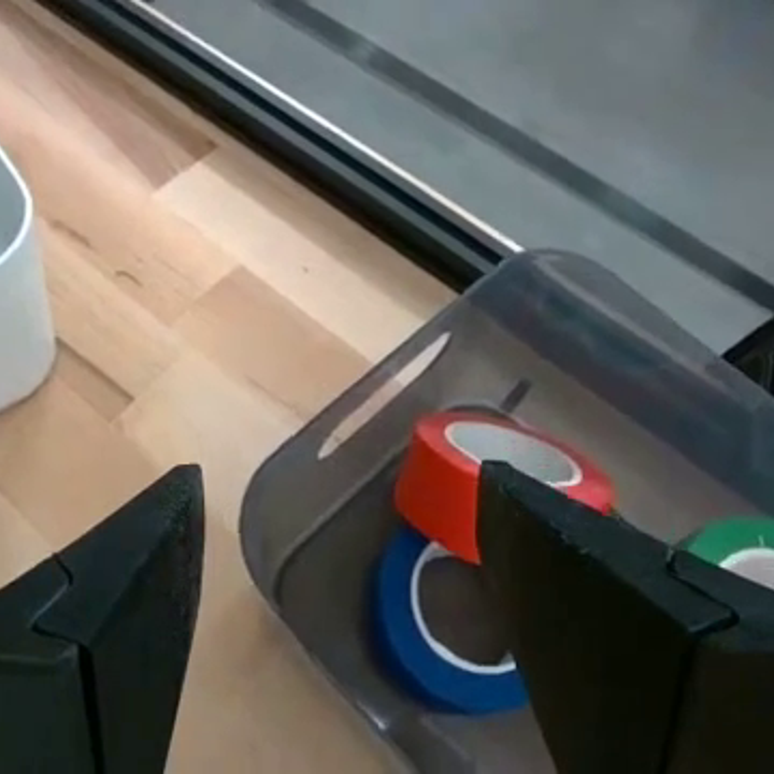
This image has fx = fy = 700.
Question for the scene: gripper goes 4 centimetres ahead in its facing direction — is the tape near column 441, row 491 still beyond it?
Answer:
yes
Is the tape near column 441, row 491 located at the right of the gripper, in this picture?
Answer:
yes
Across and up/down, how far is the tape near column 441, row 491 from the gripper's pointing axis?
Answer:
right 3.3 centimetres / down 4.2 centimetres
